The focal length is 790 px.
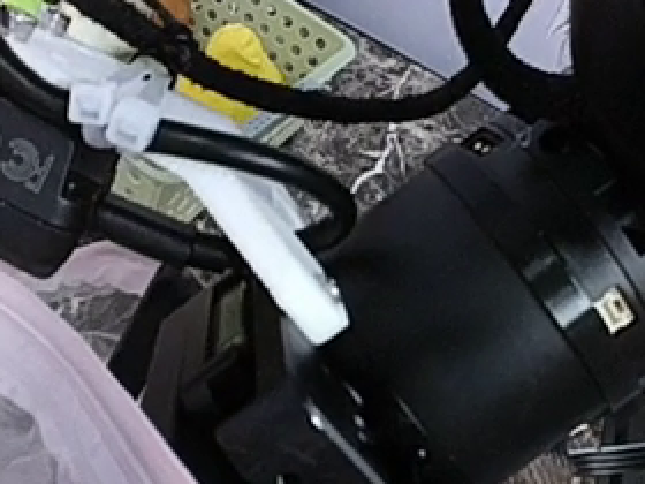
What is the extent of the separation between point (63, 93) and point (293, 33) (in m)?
0.45

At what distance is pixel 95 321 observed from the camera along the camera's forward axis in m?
0.42

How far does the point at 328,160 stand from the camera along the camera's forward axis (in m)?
0.57

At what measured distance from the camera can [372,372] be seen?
0.417 ft

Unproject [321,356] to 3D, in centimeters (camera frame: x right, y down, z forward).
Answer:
(0.0, 1.8, 12.7)

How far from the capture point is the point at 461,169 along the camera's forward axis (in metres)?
0.14

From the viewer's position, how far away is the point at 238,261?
14.5 centimetres

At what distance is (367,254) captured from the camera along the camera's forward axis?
135 mm

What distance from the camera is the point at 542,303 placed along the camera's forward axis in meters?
0.12

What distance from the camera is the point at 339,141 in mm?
594

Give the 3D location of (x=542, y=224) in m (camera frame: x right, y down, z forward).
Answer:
(0.035, -0.003, 0.123)

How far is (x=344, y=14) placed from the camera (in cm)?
77.5

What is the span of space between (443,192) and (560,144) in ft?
0.07

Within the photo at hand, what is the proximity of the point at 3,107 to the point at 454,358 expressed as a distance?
81 millimetres

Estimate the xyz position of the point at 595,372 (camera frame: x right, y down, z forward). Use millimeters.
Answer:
(45, 22, 124)

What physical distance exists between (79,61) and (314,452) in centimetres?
7.2

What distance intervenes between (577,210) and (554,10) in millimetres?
620
